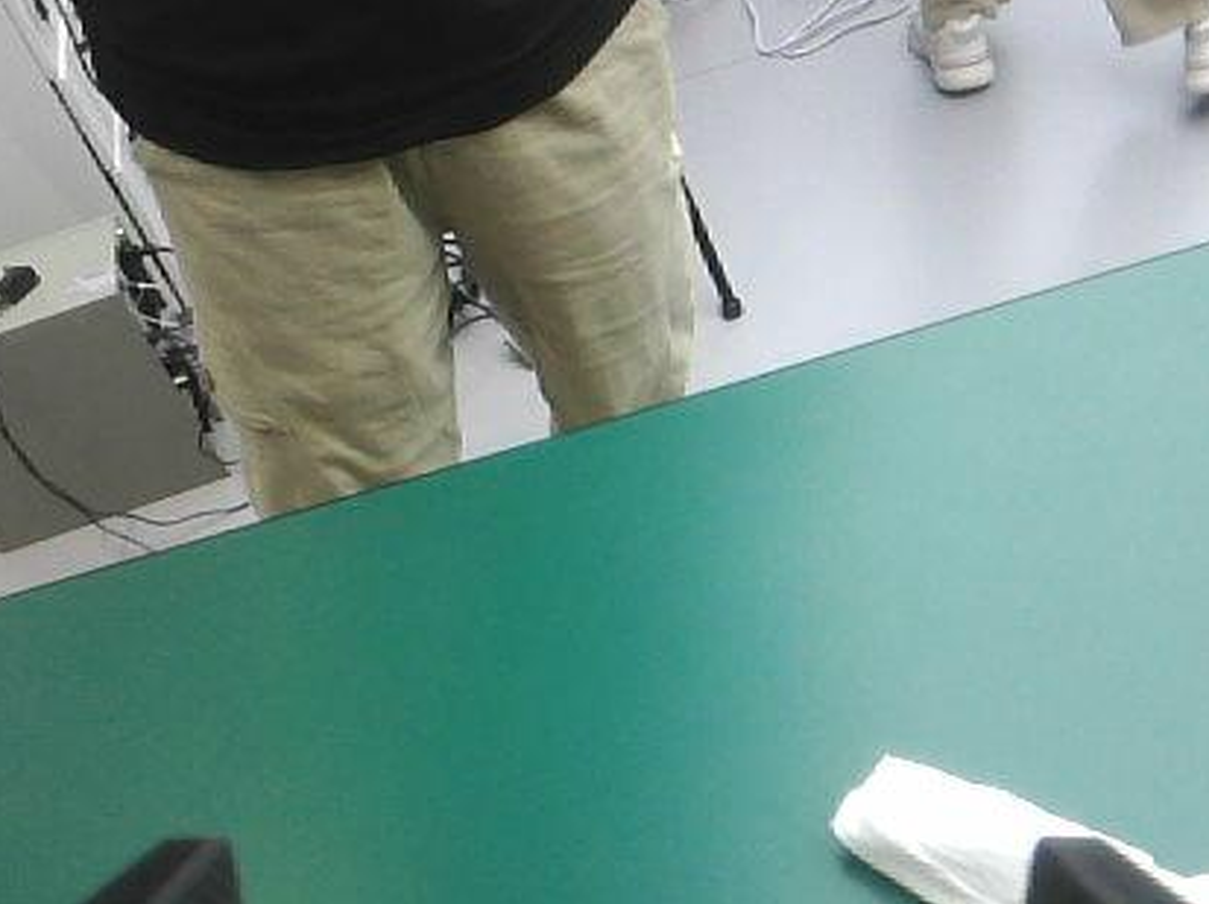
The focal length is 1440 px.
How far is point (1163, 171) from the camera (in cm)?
197.1
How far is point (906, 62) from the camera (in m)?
2.280
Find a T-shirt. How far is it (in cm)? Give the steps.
Position in the image: (250, 45)
Edge pixels: (92, 48), (598, 48)
Apparent size = 598 - 92 = 506 px
Actual size: about 29.8 cm
Depth = focal length * actual size / apparent size = 1440 * 29.8 / 506 = 84.8 cm
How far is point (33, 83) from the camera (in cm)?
194.3
